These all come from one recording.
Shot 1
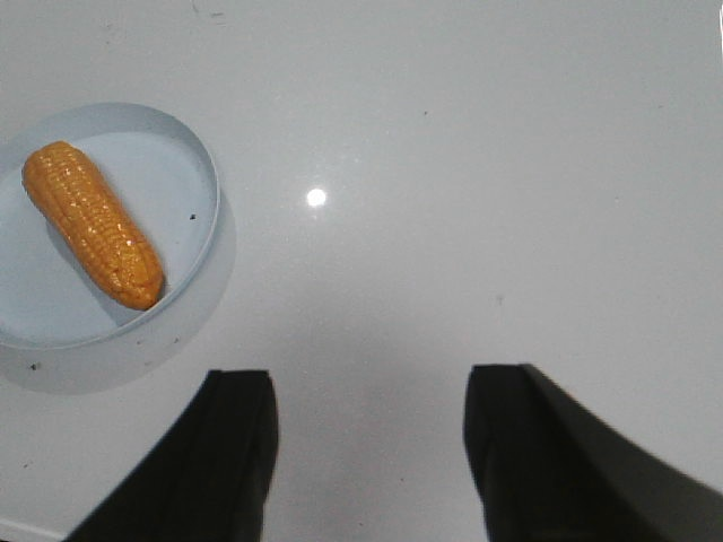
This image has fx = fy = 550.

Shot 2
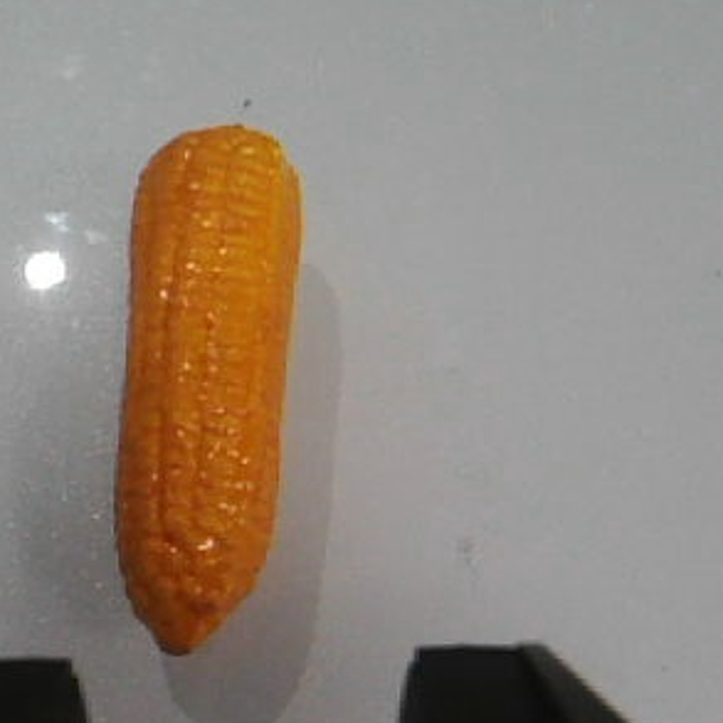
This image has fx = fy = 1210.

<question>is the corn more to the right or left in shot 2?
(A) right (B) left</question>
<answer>B</answer>
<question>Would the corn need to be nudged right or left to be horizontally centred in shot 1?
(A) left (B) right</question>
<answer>B</answer>
